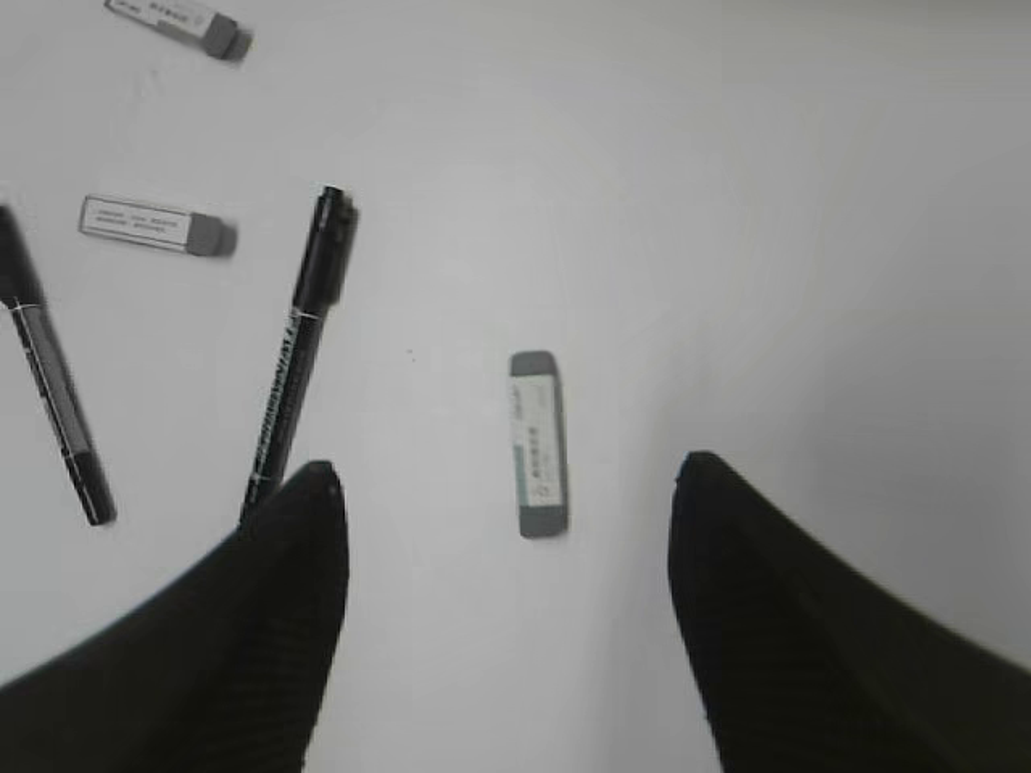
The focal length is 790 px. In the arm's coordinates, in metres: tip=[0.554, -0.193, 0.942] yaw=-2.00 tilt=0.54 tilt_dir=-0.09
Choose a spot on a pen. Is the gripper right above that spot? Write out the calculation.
Pen: at (297, 348)
Spot straight below the gripper: (590, 464)
Offset right in the picture ≈ -0.105 m
Offset up in the picture ≈ 0.043 m
Picture right, in the arm's axes = (cos(yaw), sin(yaw)) = (cos(-2.00), sin(-2.00)) = (-0.416, -0.909)
Picture up, in the arm's axes = (-sin(yaw), cos(yaw)) = (0.909, -0.416)
Move = offset right × picture right + offset up × picture up = -0.105 × (-0.416, -0.909) + 0.043 × (0.909, -0.416) = (0.083, 0.078) m
Target = tip + move = (0.554, -0.193) + (0.083, 0.078) = (0.637, -0.115) m
Length of the move = √(0.083² + 0.078²) = 0.114 m
Lined up (within 0.02 m)? 0.114 ≥ 0.02, so no
